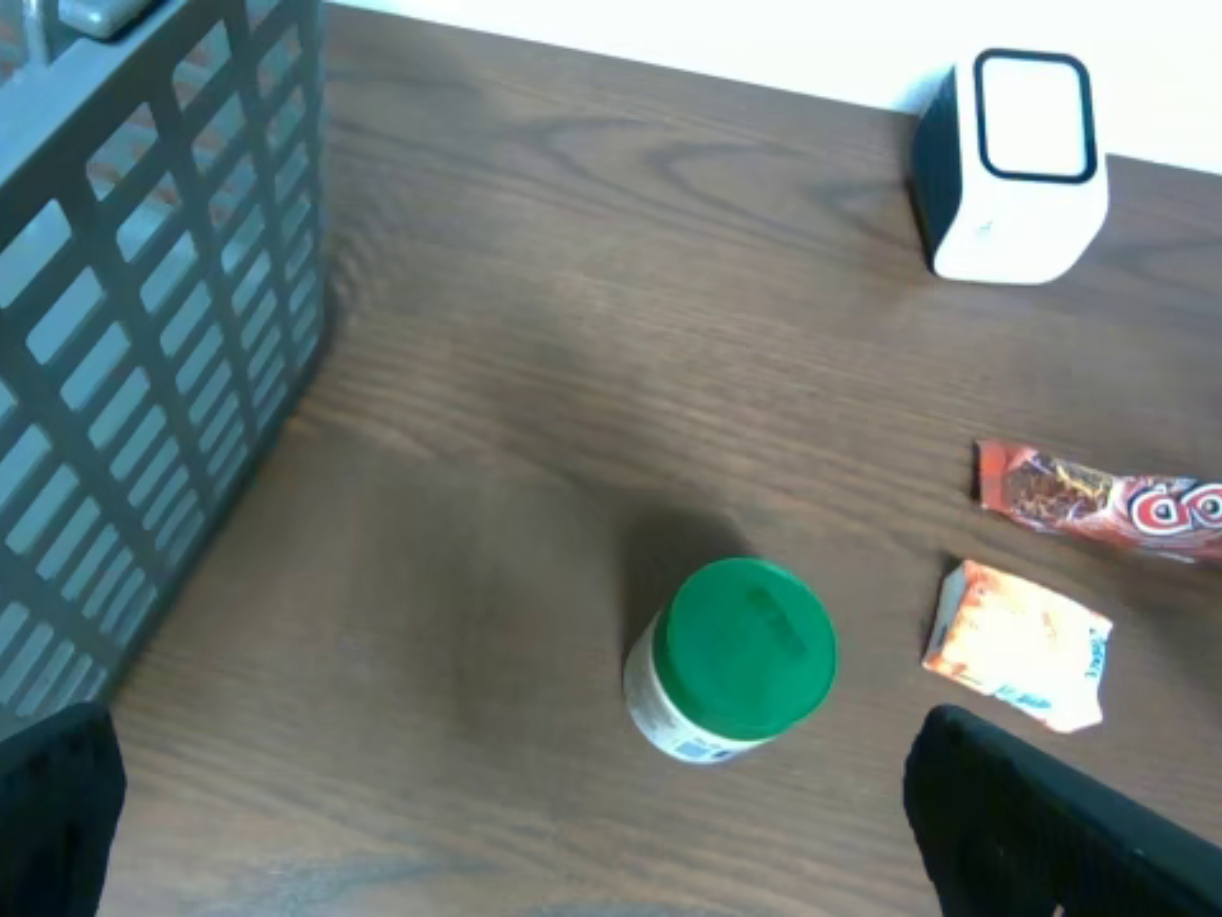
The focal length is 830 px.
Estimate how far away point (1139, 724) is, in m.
0.39
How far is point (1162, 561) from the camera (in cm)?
42.7
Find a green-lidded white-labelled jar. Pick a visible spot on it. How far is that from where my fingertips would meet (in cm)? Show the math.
Where the fingertips would meet: pixel (500, 752), depth: about 9.5 cm
Green-lidded white-labelled jar: pixel (737, 653), depth: about 30.6 cm
Ahead = object depth - fingertip depth = 30.6 - 9.5 = 21.1 cm
Right of the fingertips: about 8.6 cm
Down from the fingertips: about 3.8 cm
Total distance = sqrt(ahead^2 + right^2 + down^2) = sqrt(21.1^2 + 8.6^2 + 3.8^2) = 23.1 cm
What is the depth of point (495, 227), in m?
0.50
